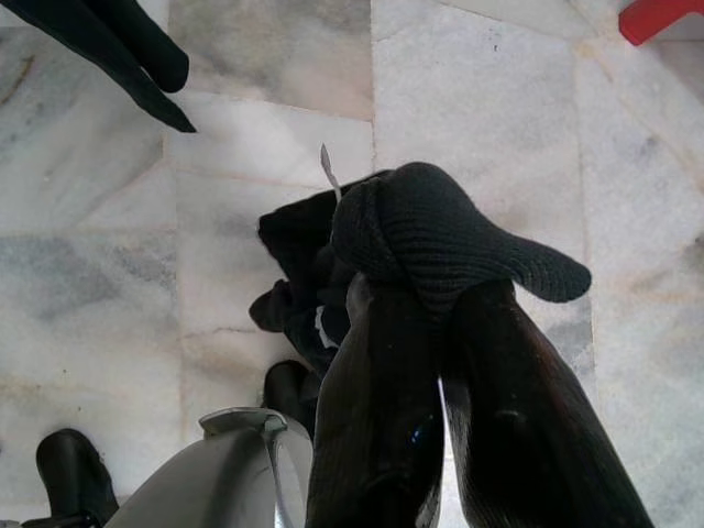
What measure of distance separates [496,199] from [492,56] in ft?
0.787

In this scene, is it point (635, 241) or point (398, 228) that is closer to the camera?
point (398, 228)

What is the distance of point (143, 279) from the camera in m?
0.636

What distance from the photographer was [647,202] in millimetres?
725

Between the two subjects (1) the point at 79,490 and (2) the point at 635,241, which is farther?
(2) the point at 635,241

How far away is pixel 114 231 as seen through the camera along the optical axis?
64.1 centimetres

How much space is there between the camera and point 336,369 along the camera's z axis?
0.229 ft

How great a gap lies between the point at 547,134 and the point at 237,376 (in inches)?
24.09

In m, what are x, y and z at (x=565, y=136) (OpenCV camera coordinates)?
(0.347, -0.202, 0.725)

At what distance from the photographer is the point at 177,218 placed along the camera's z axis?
2.129ft

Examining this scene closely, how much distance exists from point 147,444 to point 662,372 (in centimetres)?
77.3

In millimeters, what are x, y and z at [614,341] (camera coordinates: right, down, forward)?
(407, 126, 693)

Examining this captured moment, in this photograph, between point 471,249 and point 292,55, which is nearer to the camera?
point 471,249

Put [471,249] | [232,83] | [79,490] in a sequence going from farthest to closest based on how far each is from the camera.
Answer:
[232,83] > [79,490] > [471,249]

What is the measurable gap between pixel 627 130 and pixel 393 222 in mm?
821

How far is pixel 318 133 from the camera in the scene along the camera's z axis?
68.3 cm

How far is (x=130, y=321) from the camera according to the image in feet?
2.059

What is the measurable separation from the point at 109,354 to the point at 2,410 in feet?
0.503

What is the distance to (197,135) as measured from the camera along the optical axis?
666 millimetres

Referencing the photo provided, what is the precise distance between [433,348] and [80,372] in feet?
2.250

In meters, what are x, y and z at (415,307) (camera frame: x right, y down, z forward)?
(0.010, 0.008, 0.073)

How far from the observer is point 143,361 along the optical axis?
2.042 feet

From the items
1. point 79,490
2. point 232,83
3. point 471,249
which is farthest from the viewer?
point 232,83
